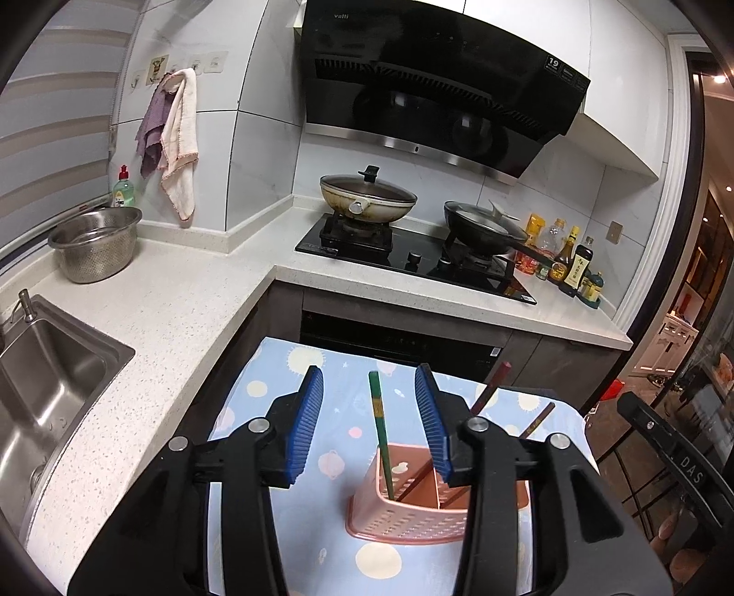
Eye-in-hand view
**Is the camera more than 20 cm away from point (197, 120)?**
yes

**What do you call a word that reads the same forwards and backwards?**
A word that reads the same in both directions is called a palindrome.

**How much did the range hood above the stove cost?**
Can't tell from the photo.

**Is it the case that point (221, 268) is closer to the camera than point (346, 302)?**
yes

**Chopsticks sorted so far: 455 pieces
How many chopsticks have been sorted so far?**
455 pieces

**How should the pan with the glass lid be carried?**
Keep it level and support the lid.

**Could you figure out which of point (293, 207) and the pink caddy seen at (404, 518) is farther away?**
Probably point (293, 207).

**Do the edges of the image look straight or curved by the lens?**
Curved, like a wide-angle lens.

